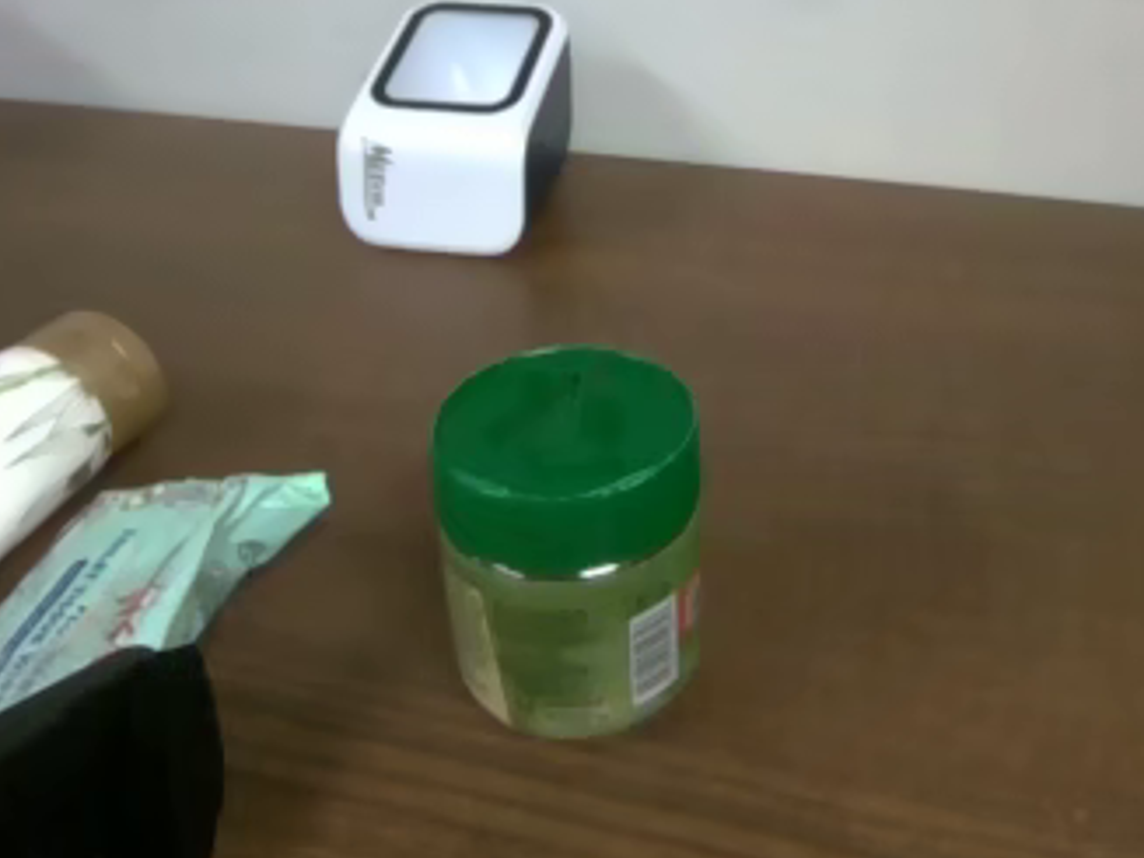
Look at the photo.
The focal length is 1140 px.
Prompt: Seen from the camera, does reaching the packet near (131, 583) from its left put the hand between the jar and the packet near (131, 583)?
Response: no

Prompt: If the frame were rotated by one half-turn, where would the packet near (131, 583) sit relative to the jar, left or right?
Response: right

